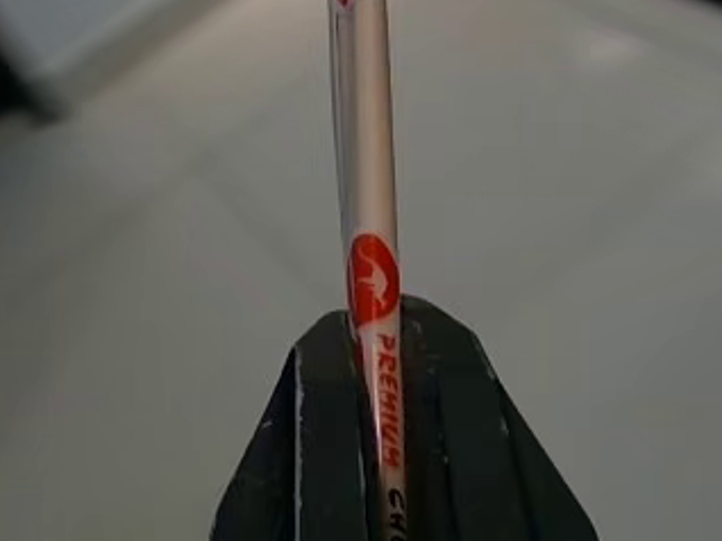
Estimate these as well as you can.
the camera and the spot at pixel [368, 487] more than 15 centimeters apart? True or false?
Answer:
False.
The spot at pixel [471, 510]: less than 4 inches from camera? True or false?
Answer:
True.
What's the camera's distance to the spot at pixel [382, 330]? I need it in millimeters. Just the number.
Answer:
88
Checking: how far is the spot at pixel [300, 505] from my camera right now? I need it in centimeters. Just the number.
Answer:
7.5
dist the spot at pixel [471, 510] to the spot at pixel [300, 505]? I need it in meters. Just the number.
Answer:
0.013
